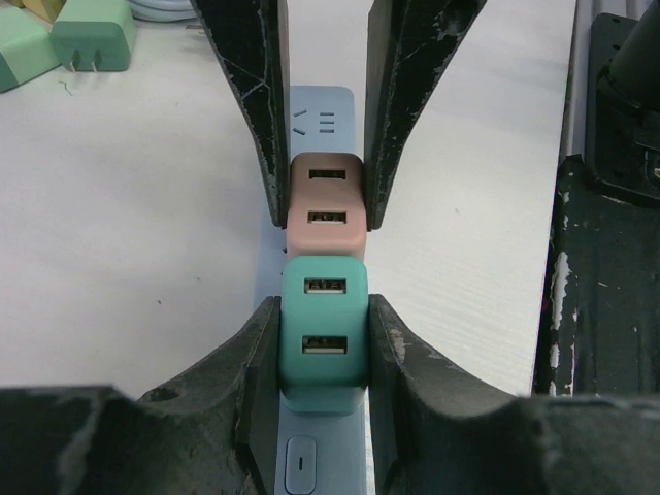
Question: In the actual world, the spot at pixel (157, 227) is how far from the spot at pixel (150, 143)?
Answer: 6.2 centimeters.

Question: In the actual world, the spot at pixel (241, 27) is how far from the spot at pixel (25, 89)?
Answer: 25.5 centimeters.

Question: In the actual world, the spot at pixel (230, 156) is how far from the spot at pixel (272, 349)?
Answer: 17.5 centimeters.

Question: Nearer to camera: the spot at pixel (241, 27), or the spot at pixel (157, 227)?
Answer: The spot at pixel (241, 27).

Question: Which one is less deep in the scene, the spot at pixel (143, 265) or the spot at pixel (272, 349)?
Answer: The spot at pixel (272, 349).

